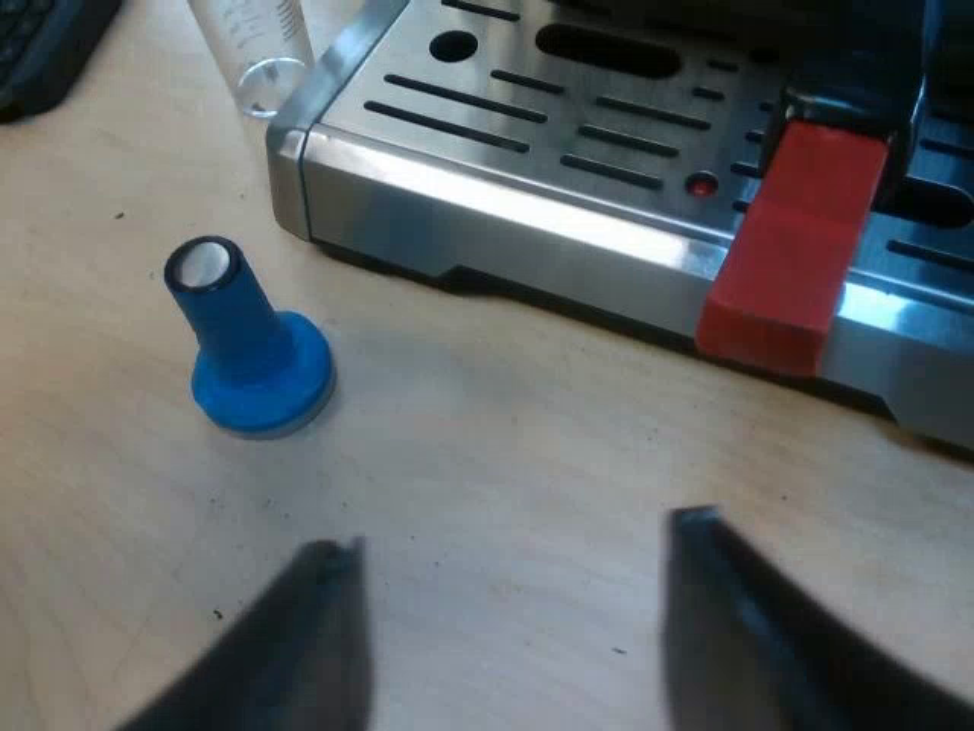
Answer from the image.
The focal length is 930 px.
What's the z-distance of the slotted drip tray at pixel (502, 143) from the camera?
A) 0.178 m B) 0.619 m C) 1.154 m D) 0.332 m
D
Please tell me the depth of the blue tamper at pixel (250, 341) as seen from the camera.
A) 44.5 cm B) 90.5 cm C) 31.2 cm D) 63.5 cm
C
